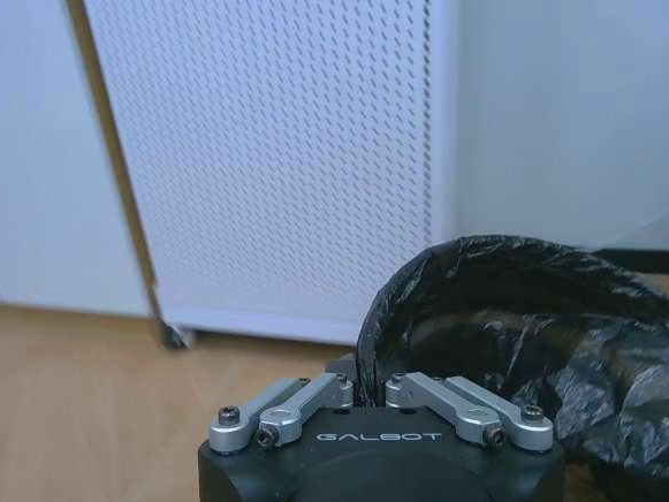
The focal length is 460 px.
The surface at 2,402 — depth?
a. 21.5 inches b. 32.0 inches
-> b
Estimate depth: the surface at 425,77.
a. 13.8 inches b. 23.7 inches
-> b
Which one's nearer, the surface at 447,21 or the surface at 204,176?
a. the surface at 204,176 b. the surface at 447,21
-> b
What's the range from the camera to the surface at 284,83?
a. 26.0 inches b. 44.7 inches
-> a
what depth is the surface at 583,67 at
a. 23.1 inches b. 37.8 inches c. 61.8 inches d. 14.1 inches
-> b
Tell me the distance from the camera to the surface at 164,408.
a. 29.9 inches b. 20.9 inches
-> a
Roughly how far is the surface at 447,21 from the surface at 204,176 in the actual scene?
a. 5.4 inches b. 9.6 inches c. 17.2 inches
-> c
